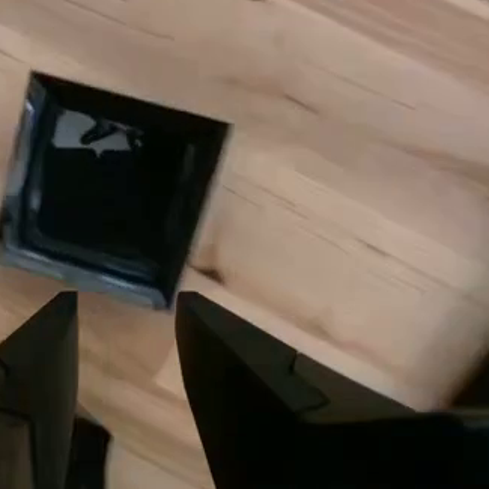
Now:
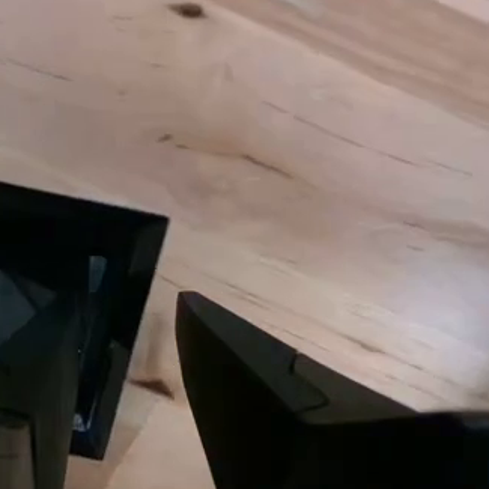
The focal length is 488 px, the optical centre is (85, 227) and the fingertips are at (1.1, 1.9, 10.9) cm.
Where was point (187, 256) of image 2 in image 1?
[244, 172]
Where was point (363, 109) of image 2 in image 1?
[376, 67]
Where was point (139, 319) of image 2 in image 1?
[198, 220]
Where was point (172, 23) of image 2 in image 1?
[241, 3]
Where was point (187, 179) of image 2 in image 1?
[246, 111]
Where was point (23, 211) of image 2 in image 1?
[131, 128]
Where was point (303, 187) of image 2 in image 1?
[330, 121]
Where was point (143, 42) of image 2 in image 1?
[220, 16]
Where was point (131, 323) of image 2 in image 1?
[193, 220]
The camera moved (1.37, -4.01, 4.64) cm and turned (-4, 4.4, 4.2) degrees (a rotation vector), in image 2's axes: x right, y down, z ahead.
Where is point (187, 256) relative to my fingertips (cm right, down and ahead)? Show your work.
In image 1: (244, 172)
Lens distortion: small
Corrected for the turn = (244, 172) rotated by (4, -4.4, -4.2) degrees = (199, 129)
Disparity in y = 129 - 256 = -127 px
Pixels from centre = 129 - 227 = -98 px
Depth = (focal length * move down - pixels from centre * move ahead) / disparity = (488 * (-4.01) - (-98) * 4.64) / (-127) = (-1956.88 - (-454.72)) / (-127) = -1502.16 / (-127) = 11.8 cm
Right of the camera = (x - centre x) * depth / focal length = (187 - 85) * 11.8 / 488 = 2.5 cm
Down from the camera = (y - centre y) * depth / focal length = (256 - 227) * 11.8 / 488 = 0.7 cm
Offset = (right, down, depth) - fingertips = (2.5, 0.7, 11.8) - (1.1, 1.9, 10.9) = (1.4, -1.2, 0.9) cm
Would closing now pinch that exact spot? maybe
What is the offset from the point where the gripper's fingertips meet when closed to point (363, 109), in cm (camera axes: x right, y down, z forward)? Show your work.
In image 1: (376, 67)
Lens distortion: small
Corrected for the turn = (376, 67) rotated by (4, -4.4, -4.2) degrees = (321, 16)
Disparity in y = 16 - 109 = -93 px
Pixels from centre = 16 - 227 = -211 px
Depth = (focal length * move down - pixels from centre * move ahead) / disparity = (488 * (-4.01) - (-211) * 4.64) / (-93) = (-1956.88 - (-979.04)) / (-93) = -977.84 / (-93) = 10.5 cm
Right of the camera = (x - centre x) * depth / focal length = (363 - 85) * 10.5 / 488 = 6.0 cm
Down from the camera = (y - centre y) * depth / focal length = (109 - 227) * 10.5 / 488 = -2.5 cm
Offset = (right, down, depth) - fingertips = (6.0, -2.5, 10.5) - (1.1, 1.9, 10.9) = (4.9, -4.4, -0.4) cm
Would closing now pinch that exact spot? no
